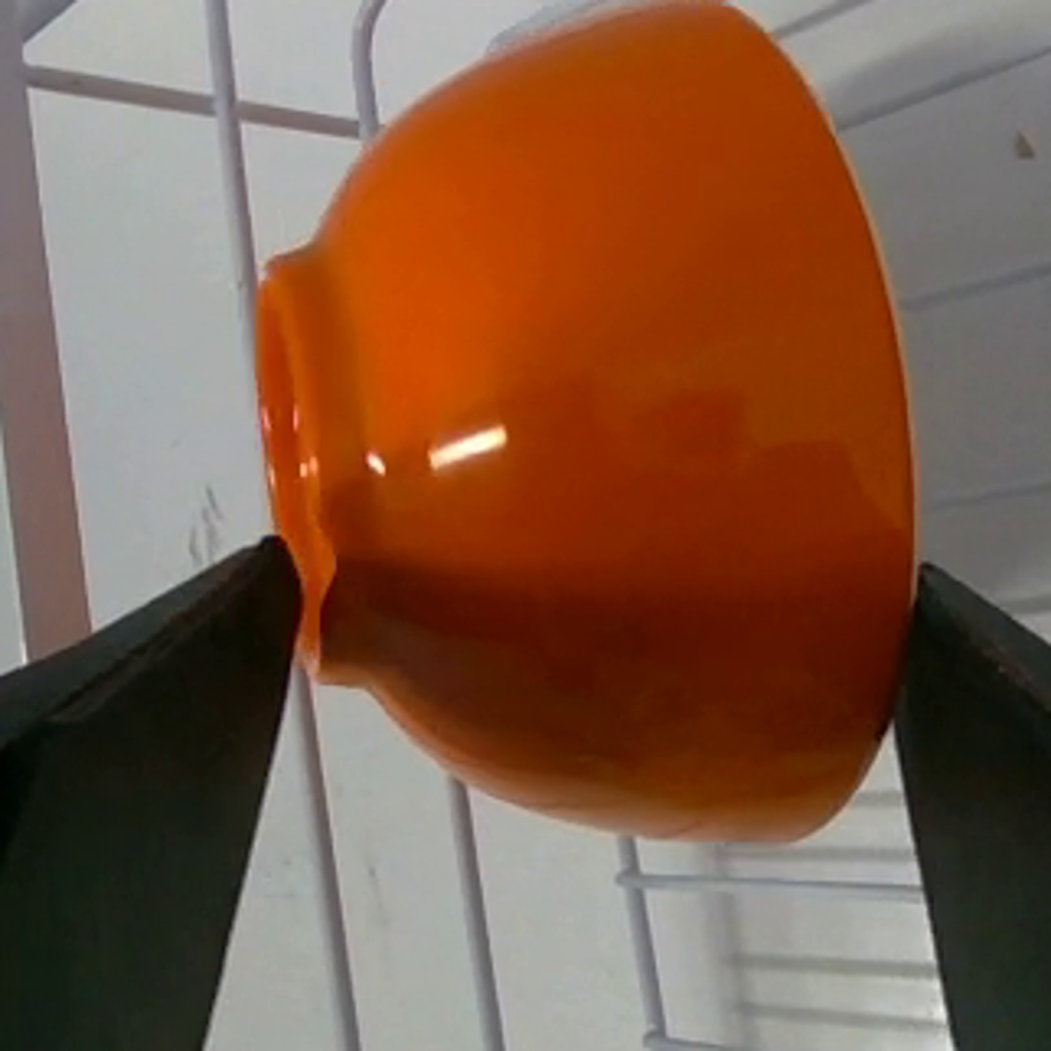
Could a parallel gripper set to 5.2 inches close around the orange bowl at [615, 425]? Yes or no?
yes
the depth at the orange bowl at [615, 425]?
125 millimetres
